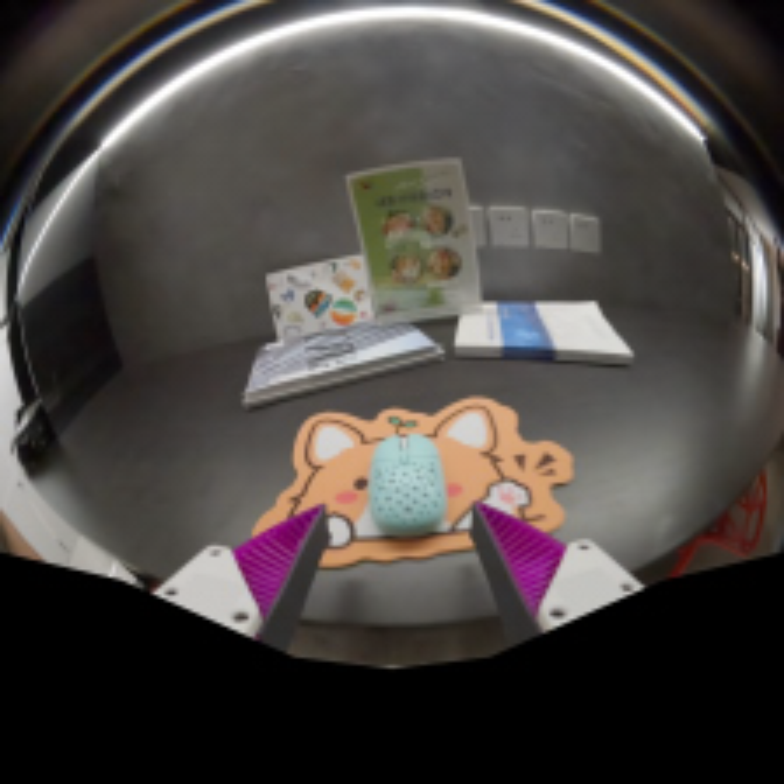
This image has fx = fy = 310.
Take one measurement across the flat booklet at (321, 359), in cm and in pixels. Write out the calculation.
Real size ~ 30.6 cm
Edges: (248, 378), (425, 334)
Apparent size = sqrt((425 - 248)**2 + (378 - 334)**2) = 182 px
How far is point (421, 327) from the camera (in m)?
0.587
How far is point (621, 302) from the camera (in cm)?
61.3
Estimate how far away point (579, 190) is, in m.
0.485
